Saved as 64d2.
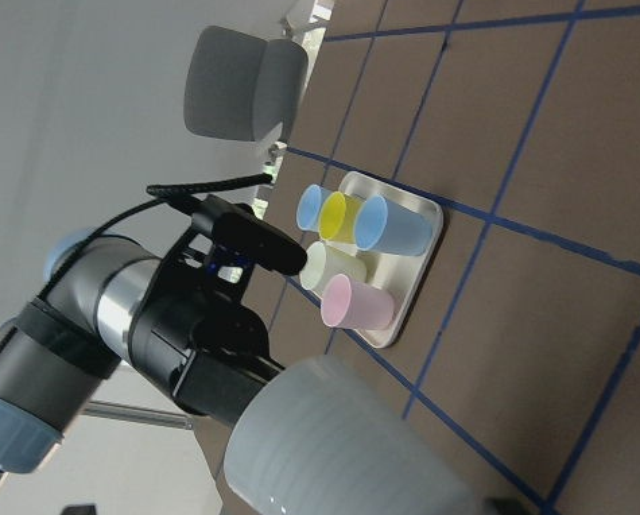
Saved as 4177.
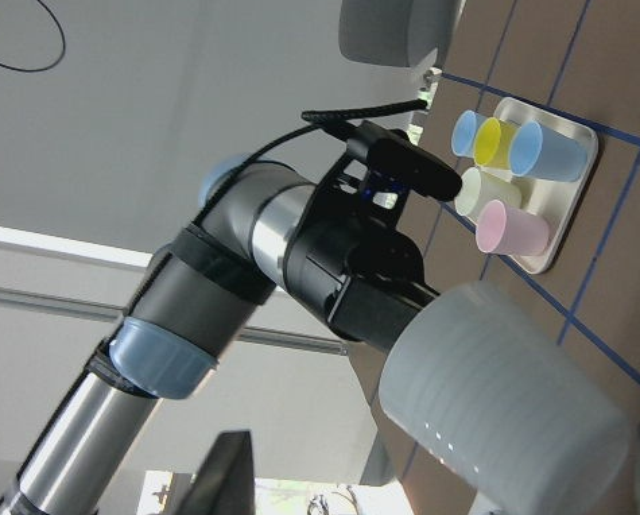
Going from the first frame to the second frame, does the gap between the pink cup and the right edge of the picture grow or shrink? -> shrink
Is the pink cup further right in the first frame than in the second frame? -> no
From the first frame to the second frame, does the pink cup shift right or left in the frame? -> right
